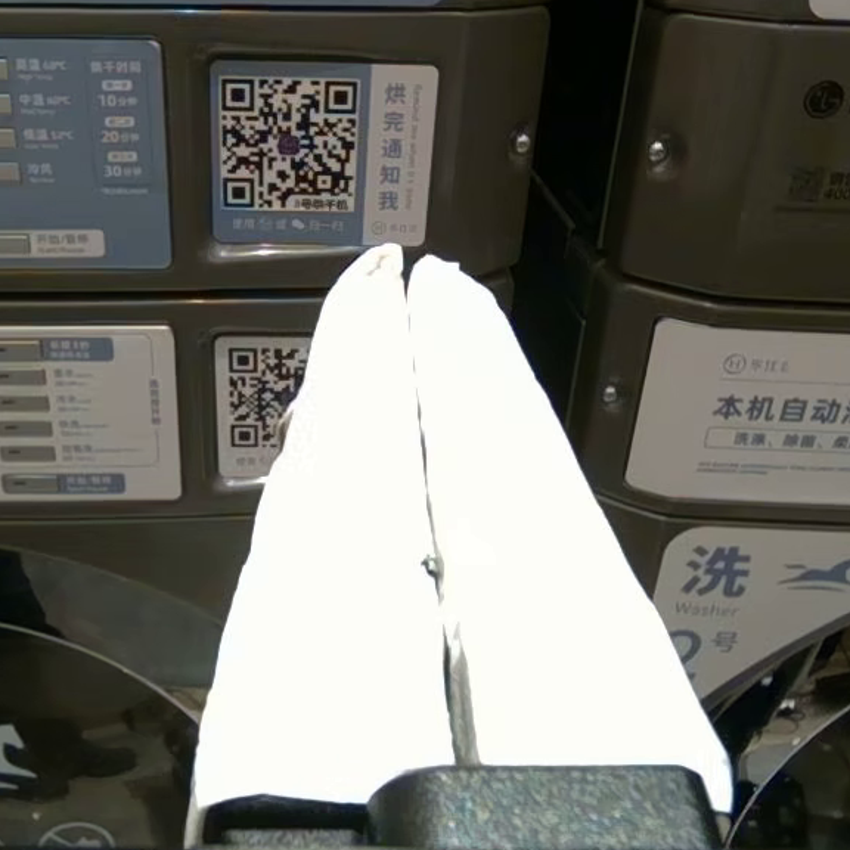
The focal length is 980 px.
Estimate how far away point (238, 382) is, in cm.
49.5
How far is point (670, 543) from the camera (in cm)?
55.0
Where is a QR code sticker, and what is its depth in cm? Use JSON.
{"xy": [287, 117], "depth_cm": 43.2}
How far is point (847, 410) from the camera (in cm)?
50.5
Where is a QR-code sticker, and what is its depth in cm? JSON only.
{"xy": [260, 360], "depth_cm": 49.0}
